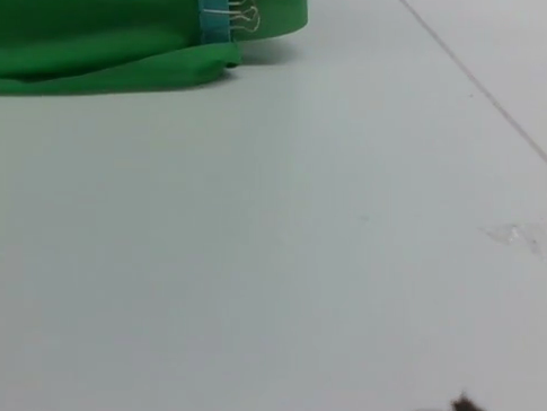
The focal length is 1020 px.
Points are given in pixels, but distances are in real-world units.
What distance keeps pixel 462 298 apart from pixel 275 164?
0.470 ft

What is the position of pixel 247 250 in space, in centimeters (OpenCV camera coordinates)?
(-1.2, 2.0, 46.8)

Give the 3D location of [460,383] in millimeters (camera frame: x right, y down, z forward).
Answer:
(70, 66, 389)

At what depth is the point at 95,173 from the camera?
52.5 centimetres

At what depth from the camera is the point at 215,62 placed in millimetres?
639

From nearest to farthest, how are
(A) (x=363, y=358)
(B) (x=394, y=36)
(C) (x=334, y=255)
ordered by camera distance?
(A) (x=363, y=358), (C) (x=334, y=255), (B) (x=394, y=36)

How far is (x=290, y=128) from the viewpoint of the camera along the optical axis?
0.583m

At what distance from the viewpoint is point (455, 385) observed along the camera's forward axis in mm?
387

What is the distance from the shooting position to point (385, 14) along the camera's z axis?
76.5 centimetres

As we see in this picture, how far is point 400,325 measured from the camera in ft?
1.376

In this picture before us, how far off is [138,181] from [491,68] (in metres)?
0.271

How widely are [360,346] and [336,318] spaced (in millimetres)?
21

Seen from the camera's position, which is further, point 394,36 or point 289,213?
point 394,36

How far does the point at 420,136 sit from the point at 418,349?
20.2 centimetres

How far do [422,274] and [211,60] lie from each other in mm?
243

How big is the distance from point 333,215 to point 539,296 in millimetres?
105

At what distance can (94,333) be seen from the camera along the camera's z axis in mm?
404

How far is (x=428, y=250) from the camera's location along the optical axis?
474mm

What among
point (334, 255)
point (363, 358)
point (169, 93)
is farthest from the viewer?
point (169, 93)

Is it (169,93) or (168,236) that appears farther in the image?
(169,93)

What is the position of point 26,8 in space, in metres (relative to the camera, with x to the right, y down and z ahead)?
(-0.154, -0.123, 0.630)

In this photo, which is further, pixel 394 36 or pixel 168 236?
pixel 394 36

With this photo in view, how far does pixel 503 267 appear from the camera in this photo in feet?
1.520
